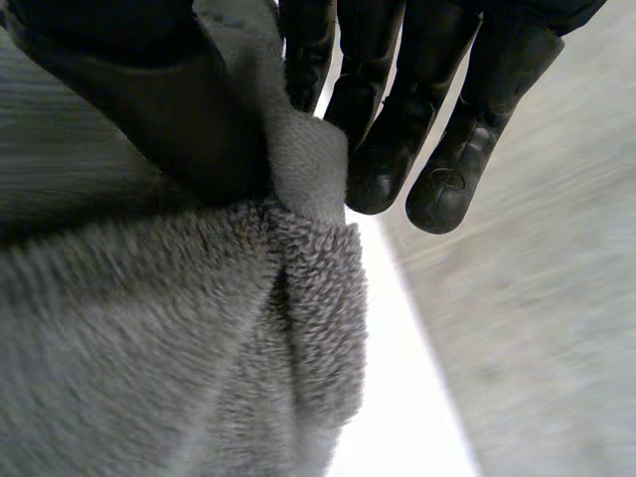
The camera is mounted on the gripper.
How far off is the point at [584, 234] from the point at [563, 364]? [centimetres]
The direct distance between the point at [563, 364] and the point at [584, 234] works out to 18.2 centimeters.
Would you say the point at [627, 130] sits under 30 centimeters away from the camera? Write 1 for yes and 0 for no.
0
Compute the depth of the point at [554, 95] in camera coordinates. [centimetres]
The distance from the camera to the point at [554, 95] is 59.1 centimeters.
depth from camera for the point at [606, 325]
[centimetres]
The point at [606, 325] lies at roughly 51.0 centimeters from the camera.
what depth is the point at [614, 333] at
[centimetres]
The point at [614, 333] appears at a camera distance of 50.4 centimeters.
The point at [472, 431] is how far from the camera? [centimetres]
The point at [472, 431] is at a depth of 57.4 centimeters.
